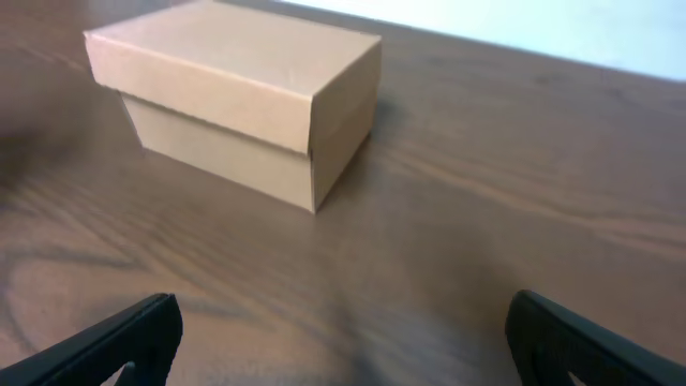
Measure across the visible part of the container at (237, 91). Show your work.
True span ≈ 24.0 cm
Opposite edges: (91, 68), (370, 129)
Span in pixels = √((370 - 91)² + (129 - 68)²) = 286 px
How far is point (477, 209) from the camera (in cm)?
29.8
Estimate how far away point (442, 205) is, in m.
0.300
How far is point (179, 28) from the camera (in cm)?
27.9
